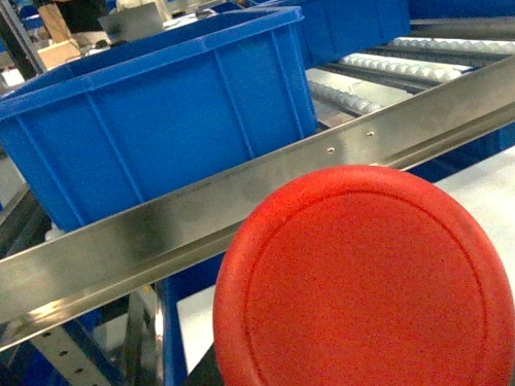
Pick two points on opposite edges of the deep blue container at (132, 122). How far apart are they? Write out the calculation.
Real span ≈ 32.6 cm
Edge pixels: (17, 168), (301, 57)
Span in the image = √((301 − 17)² + (168 − 57)²) = 305 px
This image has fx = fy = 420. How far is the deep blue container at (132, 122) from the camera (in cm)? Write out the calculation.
Distance = focal length × real span / span in the image = 420 × 32.6 / 305 = 44.9 cm
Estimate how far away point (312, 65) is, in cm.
100.5
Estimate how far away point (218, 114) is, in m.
0.478
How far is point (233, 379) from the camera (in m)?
0.061
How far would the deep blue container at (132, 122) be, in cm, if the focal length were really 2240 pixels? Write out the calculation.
Distance = focal length × real span / span in the image = 2240 × 32.6 / 305 = 239.4 cm
